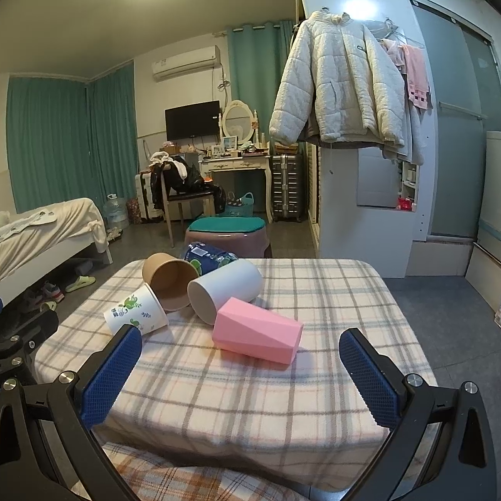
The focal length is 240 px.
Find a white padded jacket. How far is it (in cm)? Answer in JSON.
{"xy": [352, 113], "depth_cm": 84.2}
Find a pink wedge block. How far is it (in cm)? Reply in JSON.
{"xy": [246, 329], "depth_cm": 25.9}
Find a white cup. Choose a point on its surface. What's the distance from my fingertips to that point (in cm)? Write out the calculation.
Where the fingertips would meet: at (243, 324), depth: about 12.9 cm
White cup: at (240, 280), depth: about 34.7 cm
Ahead = object depth - fingertip depth = 34.7 - 12.9 = 21.8 cm
Right of the fingertips: about -0.2 cm
Down from the fingertips: about -0.5 cm
Total distance = sqrt(ahead^2 + right^2 + down^2) = sqrt(21.8^2 + (-0.2)^2 + (-0.5)^2) = 21.8 cm
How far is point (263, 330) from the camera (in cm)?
25.5
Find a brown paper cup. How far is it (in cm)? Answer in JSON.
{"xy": [167, 273], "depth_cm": 42.7}
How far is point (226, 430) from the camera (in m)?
0.187
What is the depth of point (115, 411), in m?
0.202
